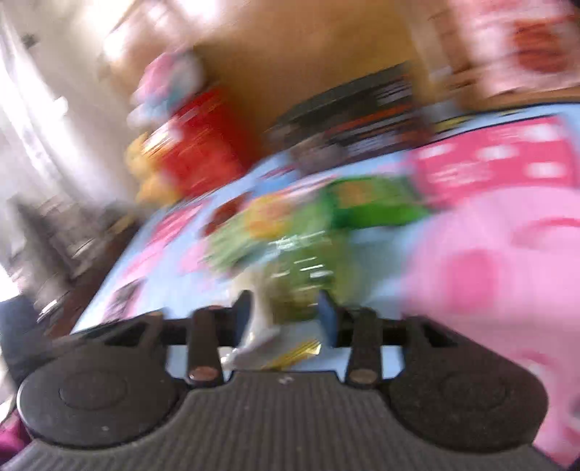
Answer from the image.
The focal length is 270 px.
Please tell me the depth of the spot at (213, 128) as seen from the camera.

19.0 inches.

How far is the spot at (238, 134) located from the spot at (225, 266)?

13.9 inches.

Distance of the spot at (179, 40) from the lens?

17.7 inches.

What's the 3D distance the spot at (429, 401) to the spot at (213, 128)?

20.8 inches.

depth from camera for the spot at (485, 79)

10.5 inches.

